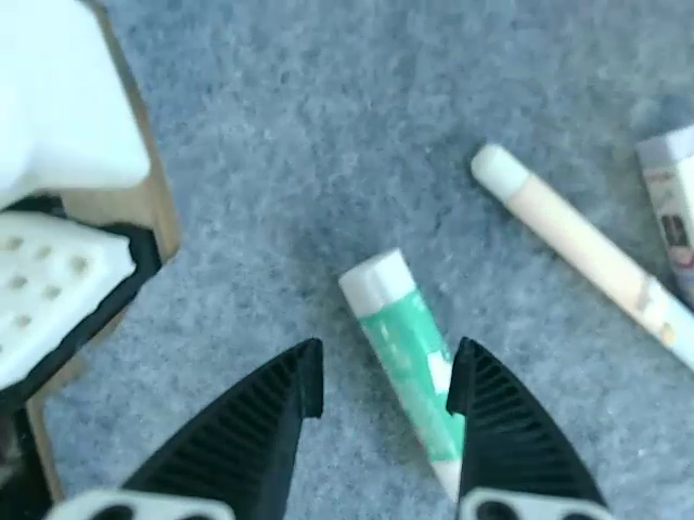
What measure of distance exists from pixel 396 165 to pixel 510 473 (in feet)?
0.31

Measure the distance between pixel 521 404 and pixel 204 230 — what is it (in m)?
0.10

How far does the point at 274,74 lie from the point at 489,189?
0.07 meters

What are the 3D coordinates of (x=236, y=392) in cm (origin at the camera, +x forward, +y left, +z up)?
(10.2, 2.6, -2.8)

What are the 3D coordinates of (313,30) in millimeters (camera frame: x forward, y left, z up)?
(144, 13, 68)

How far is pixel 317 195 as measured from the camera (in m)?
0.15

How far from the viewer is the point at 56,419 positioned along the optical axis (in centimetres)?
14.7

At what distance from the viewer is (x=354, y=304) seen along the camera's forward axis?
5.67 inches

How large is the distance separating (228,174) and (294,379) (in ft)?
0.22

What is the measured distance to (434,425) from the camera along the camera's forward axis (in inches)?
5.62

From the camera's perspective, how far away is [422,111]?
14.8cm

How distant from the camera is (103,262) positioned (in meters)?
0.13

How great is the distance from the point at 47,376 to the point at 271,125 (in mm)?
95

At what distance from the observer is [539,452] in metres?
0.09

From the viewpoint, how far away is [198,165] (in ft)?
0.47

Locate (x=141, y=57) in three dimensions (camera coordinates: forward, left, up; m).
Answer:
(0.142, 0.063, 0.059)

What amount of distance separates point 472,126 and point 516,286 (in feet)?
0.17

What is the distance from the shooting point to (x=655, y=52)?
0.493ft
